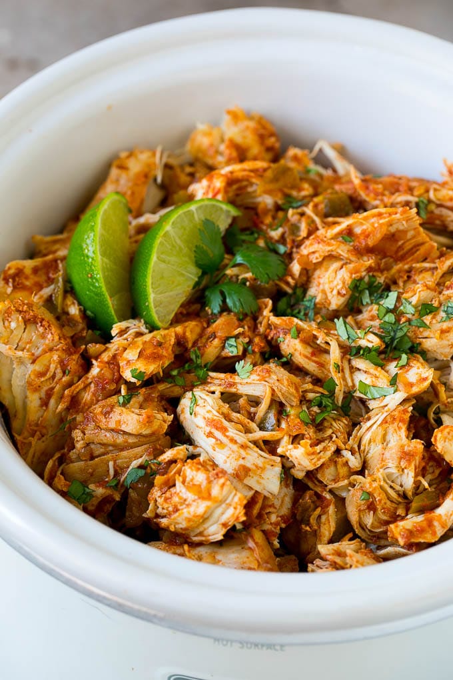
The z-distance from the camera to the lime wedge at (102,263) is 44.5 cm.
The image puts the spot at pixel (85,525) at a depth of 36.7 cm.
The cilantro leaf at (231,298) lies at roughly 44.4 cm from the camera.
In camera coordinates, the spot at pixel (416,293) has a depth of 43.0 cm.
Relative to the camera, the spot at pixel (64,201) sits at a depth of 50.6 cm.
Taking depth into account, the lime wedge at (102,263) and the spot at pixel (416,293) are 12.2 cm apart.
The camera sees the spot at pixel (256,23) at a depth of 51.0 cm.
